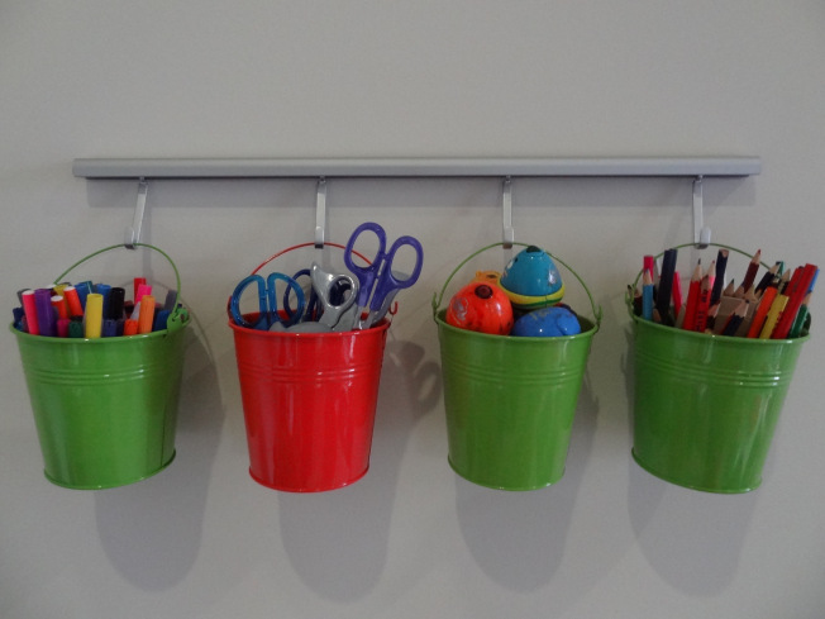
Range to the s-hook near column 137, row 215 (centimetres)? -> ~61.5 centimetres
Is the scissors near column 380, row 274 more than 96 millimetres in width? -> no
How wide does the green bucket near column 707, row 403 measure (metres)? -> ~0.112 metres
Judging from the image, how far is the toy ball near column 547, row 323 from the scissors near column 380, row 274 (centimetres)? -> ~13.2 centimetres
